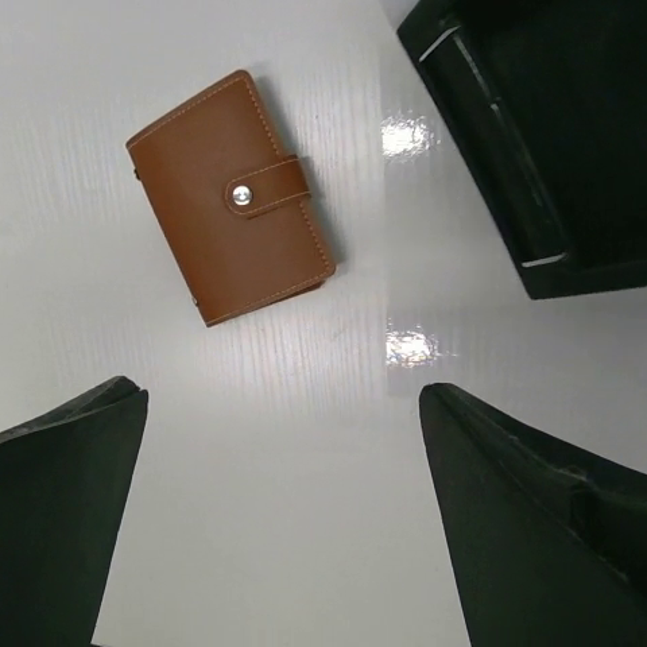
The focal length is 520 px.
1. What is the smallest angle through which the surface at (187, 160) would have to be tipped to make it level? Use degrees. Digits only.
3
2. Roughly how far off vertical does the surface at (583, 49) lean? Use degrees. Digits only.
90
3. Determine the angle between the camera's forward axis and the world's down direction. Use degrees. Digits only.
20
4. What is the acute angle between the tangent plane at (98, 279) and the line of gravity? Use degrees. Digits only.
90
